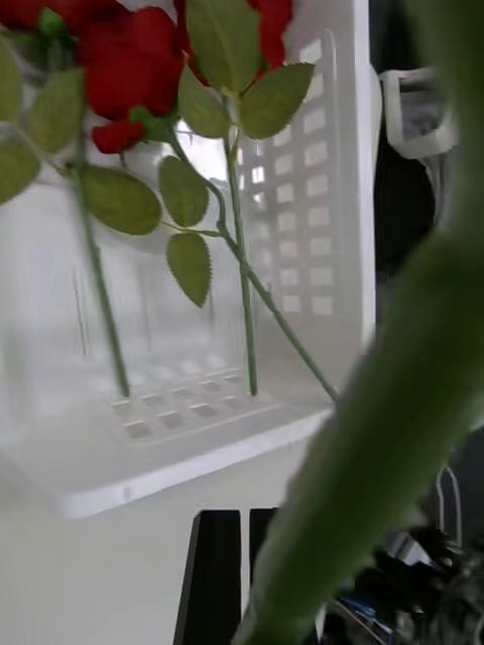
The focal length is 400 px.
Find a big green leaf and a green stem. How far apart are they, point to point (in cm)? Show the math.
Big green leaf: at (271, 104), depth ≈ 25.3 cm
Green stem: at (120, 370), depth ≈ 31.6 cm
Offset across the image ≈ 21.3 cm
Depth offset = 31.6 - 25.3 = 6.3 cm
Distance = sqrt(offset across the image^2 + depth offset^2) = sqrt(21.3^2 + 6.3^2) = 22.2 cm
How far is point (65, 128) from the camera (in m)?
0.26
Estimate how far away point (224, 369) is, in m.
0.36
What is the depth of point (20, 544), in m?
0.30
